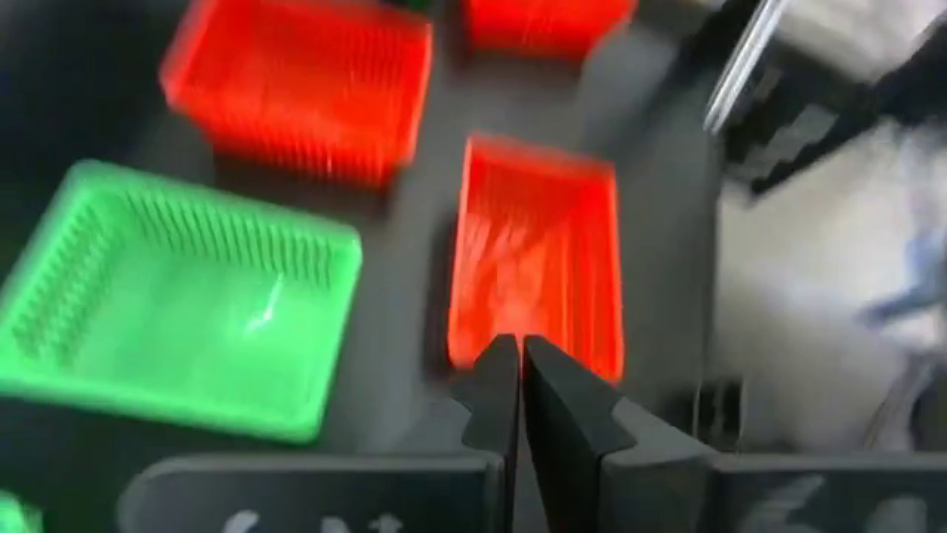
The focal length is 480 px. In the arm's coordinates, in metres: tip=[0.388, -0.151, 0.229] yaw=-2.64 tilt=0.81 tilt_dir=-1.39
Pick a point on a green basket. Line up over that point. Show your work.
Green basket: at (176, 302)
Going straight down, the gripper lands at: (382, 433)
Offset right in the picture ≈ -0.135 m
Offset up in the picture ≈ 0.074 m
Picture right, in the arm's axes = (cos(yaw), sin(yaw)) = (cos(-2.64), sin(-2.64)) = (-0.877, -0.481)
Picture up, in the arm's axes = (-sin(yaw), cos(yaw)) = (0.481, -0.877)
Move = offset right · picture right + offset up · picture up = -0.135 · (-0.877, -0.481) + 0.074 · (0.481, -0.877) = (0.154, 0.000) m
Target = tip + move = (0.388, -0.151) + (0.154, 0.000) = (0.542, -0.151) m
Length of the move = √(0.154² + 0.000²) = 0.154 m
Lined up before moving (within 0.02 m)? 0.154 ≥ 0.02, so no
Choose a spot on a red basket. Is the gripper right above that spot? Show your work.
Red basket: at (540, 274)
Going straight down, the gripper lands at: (382, 433)
Offset right in the picture ≈ 0.111 m
Offset up in the picture ≈ 0.119 m
Picture right, in the arm's axes = (cos(yaw), sin(yaw)) = (cos(-2.64), sin(-2.64)) = (-0.877, -0.481)
Picture up, in the arm's axes = (-sin(yaw), cos(yaw)) = (0.481, -0.877)
Move = offset right · picture right + offset up · picture up = 0.111 · (-0.877, -0.481) + 0.119 · (0.481, -0.877) = (-0.040, -0.158) m
Target = tip + move = (0.388, -0.151) + (-0.040, -0.158) = (0.348, -0.309) m
Length of the move = √((-0.040)² + (-0.158)²) = 0.163 m
Lined up (within 0.02 m)? 0.163 ≥ 0.02, so no
